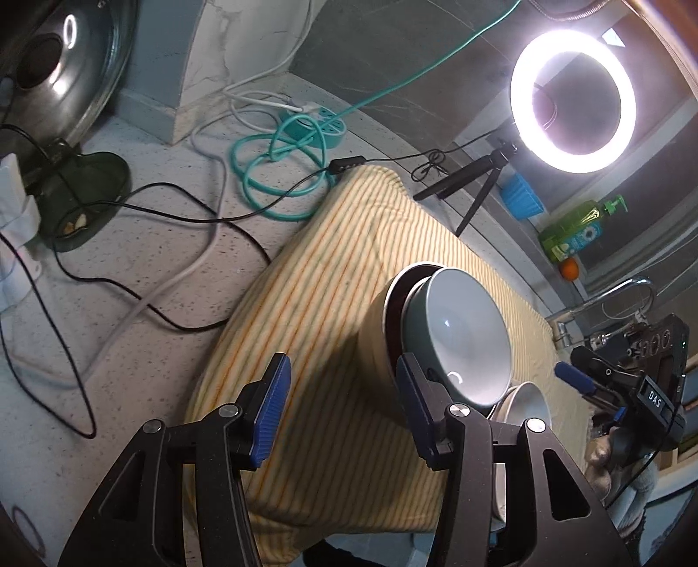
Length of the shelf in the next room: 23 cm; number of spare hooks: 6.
Tell which is farther away: the point at pixel (395, 301) or the white bowl at pixel (526, 404).
the white bowl
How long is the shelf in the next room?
The shelf in the next room is 23 cm long.
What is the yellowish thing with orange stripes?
A striped cloth
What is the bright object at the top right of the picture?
A ring light
Hey, which is nearer the camera, the spot at pixel (374, 445) or the spot at pixel (521, 134)?
the spot at pixel (374, 445)
how far away is the pale blue bowl at pixel (458, 336) from the camera in this shot
Use inches.
6.8 inches
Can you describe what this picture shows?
A gripper reaches towards bowls on a striped cloth on a speckled counter, with cables on the left and a lit ring light, a green bottle and a tap on the right.
In this image, which is closer: the spot at pixel (244, 145) or the spot at pixel (446, 275)?
the spot at pixel (446, 275)
